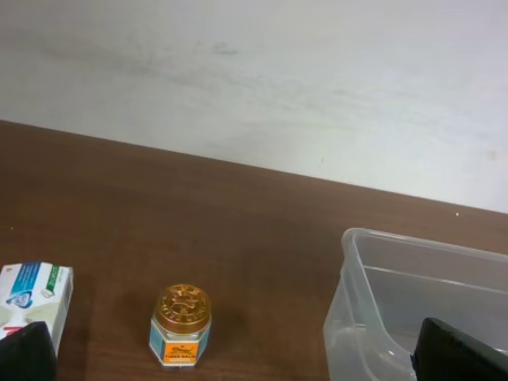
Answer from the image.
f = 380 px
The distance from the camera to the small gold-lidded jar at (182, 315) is 25.5 cm.
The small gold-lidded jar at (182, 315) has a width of 4.1 cm.
